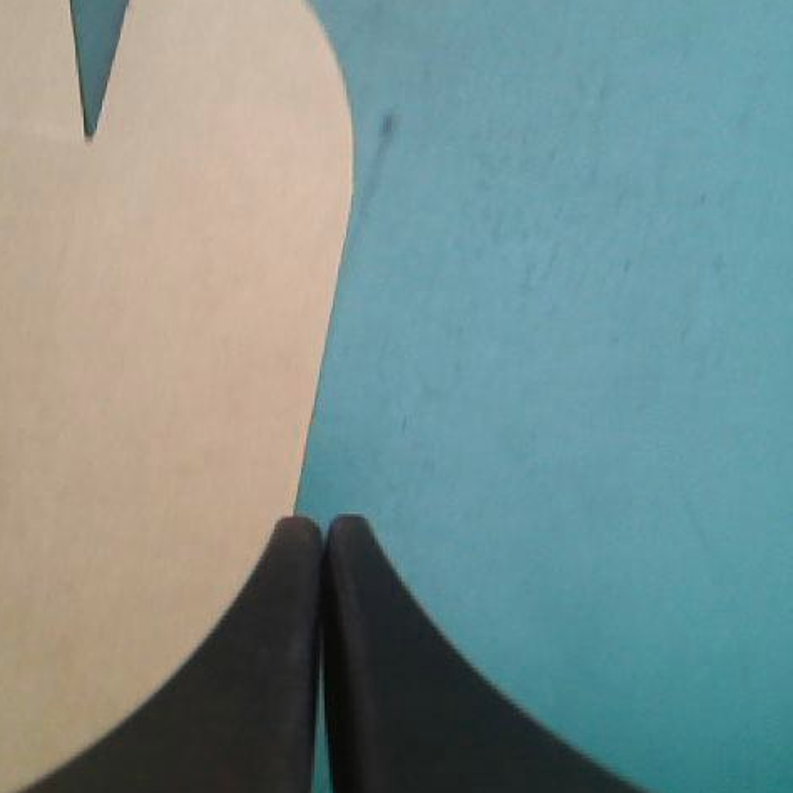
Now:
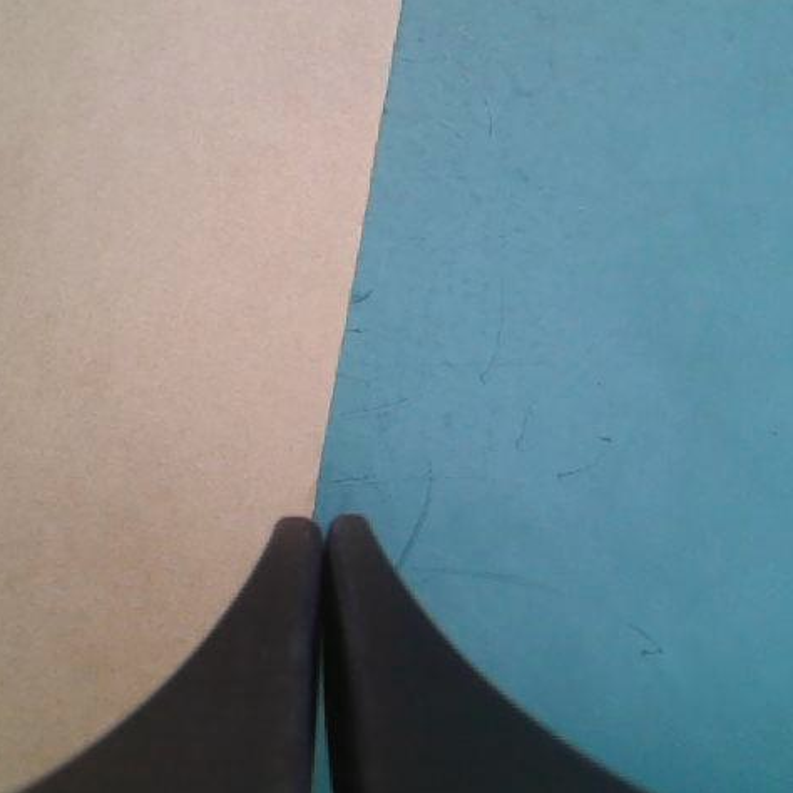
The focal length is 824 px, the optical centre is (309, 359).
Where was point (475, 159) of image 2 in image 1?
[394, 452]
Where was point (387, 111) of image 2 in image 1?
[321, 411]
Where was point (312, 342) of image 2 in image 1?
hidden
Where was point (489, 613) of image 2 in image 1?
out of view
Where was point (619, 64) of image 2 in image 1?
[519, 364]
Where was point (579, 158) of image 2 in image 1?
[481, 448]
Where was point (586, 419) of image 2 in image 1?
hidden
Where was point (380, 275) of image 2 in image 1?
hidden
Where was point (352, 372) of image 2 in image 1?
hidden
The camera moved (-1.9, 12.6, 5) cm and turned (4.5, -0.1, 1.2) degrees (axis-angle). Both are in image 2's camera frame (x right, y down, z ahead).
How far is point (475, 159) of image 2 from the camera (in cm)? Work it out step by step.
Match in image 1: (394, 452)
Lens distortion: small
Corrected for the turn = (394, 452) rotated by (-4.5, 0.1, -1.2) degrees = (399, 516)
Disparity in y = 516 − 159 = 357 px
Pixels from centre = 516 − 359 = 157 px
Depth = (focal length × move down − pixels from centre × move ahead) / disparity = (824 × 12.6 − 157 × 5) / 357 = (10382.4 − 785) / 357 = 9597.4 / 357 = 26.9 cm
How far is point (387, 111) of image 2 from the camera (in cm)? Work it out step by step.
Match in image 1: (321, 411)
Lens distortion: small
Corrected for the turn = (321, 411) rotated by (-4.5, 0.1, -1.2) degrees = (324, 476)
Disparity in y = 476 − 111 = 365 px
Pixels from centre = 476 − 359 = 117 px
Depth = (focal length × move down − pixels from centre × move ahead) / disparity = (824 × 12.6 − 117 × 5) / 365 = (10382.4 − 585) / 365 = 9797.4 / 365 = 26.8 cm
